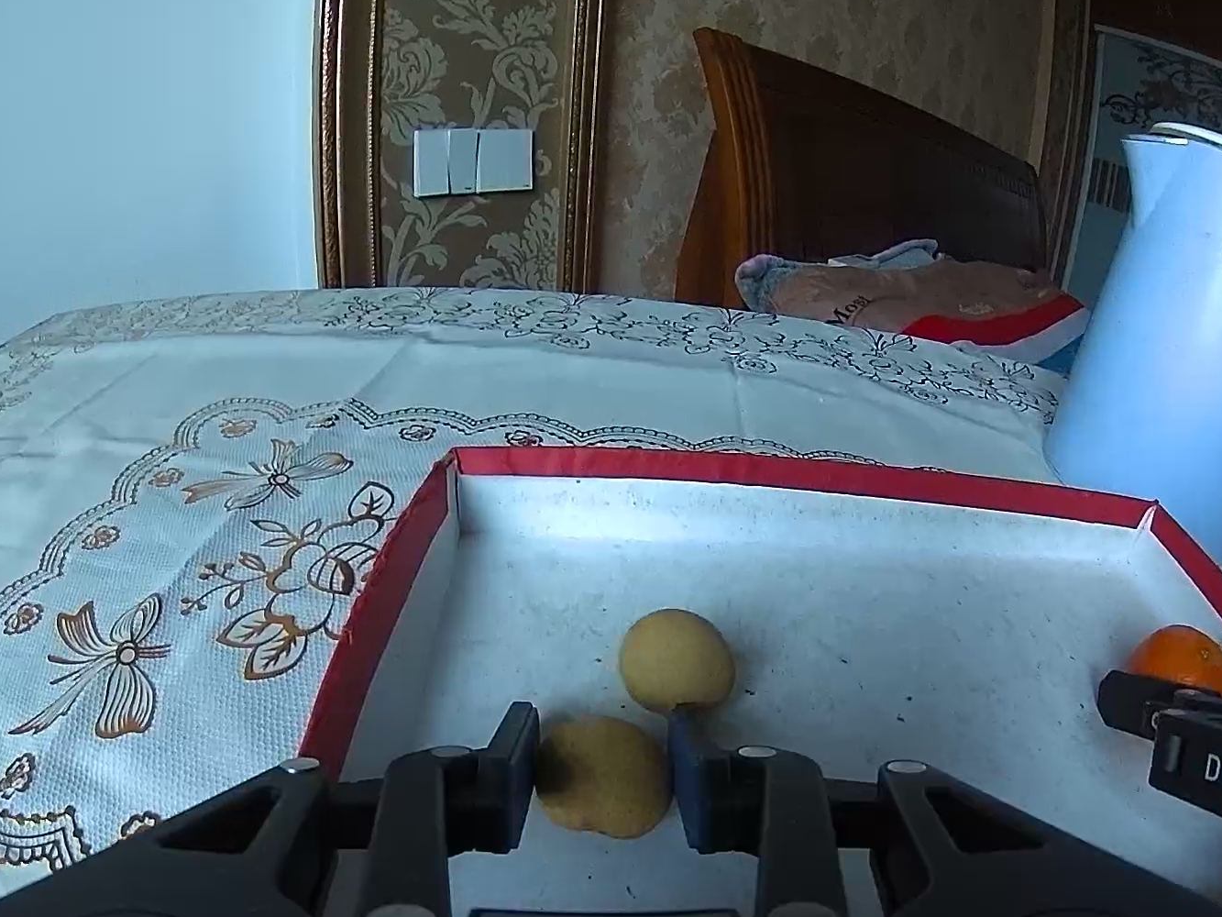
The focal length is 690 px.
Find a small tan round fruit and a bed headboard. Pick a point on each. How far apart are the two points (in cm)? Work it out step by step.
Small tan round fruit: pixel (674, 655), depth ≈ 17.6 cm
Bed headboard: pixel (817, 166), depth ≈ 108.5 cm
Offset across the image ≈ 83.8 cm
Depth offset = 108.5 - 17.6 = 90.9 cm
Distance = sqrt(offset across the image^2 + depth offset^2) = sqrt(83.8^2 + 90.9^2) = 123.6 cm
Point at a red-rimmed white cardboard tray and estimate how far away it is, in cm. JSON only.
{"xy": [939, 617], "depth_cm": 22.2}
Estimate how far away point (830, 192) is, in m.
1.123
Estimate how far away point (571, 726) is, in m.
0.145
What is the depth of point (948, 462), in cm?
33.7
